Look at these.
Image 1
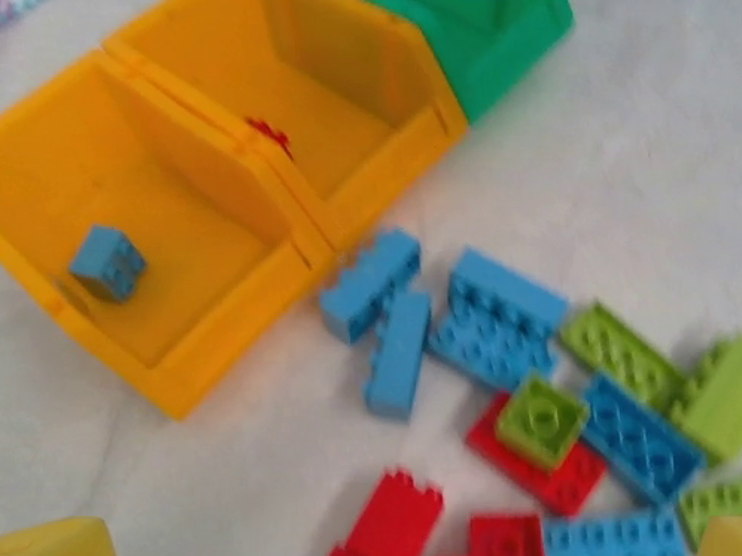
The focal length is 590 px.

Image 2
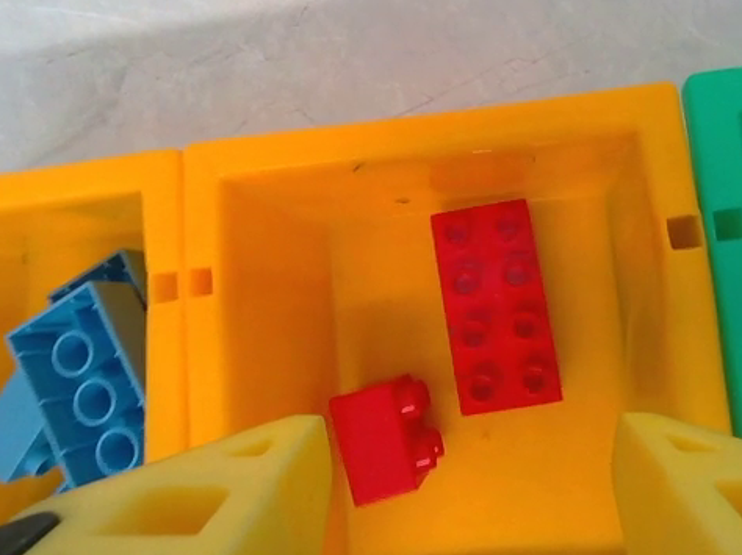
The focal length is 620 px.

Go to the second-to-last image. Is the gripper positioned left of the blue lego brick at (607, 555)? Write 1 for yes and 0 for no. 1
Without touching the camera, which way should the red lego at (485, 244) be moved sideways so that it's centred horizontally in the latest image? left
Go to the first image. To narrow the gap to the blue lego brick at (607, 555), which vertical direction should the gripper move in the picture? down
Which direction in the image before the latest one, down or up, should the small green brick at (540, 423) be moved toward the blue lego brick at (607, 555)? down
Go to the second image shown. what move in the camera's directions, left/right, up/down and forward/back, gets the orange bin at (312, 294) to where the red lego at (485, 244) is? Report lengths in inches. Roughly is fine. right: 2, then up: 1, then back: 0
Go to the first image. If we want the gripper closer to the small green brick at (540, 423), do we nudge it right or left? right
